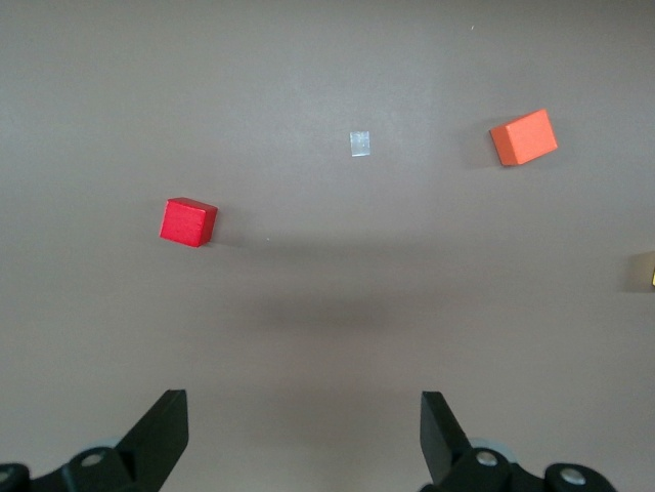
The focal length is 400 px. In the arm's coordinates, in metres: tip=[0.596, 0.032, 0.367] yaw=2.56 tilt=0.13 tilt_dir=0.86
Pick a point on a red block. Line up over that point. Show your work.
Red block: at (187, 224)
Where the gripper would land: (327, 236)
Offset right in the picture ≈ -0.172 m
Offset up in the picture ≈ 0.026 m
Picture right, in the arm's axes = (cos(yaw), sin(yaw)) = (cos(2.56), sin(2.56)) = (-0.836, 0.549)
Picture up, in the arm's axes = (-sin(yaw), cos(yaw)) = (-0.549, -0.836)
Move = offset right × picture right + offset up × picture up = -0.172 × (-0.836, 0.549) + 0.026 × (-0.549, -0.836) = (0.130, -0.116) m
New position = tip + move = (0.596, 0.032) + (0.130, -0.116) = (0.726, -0.084) m
Length of the move = √(0.130² + (-0.116)²) = 0.174 m
Already lined up (within 0.02 m)? 0.174 ≥ 0.02, so no
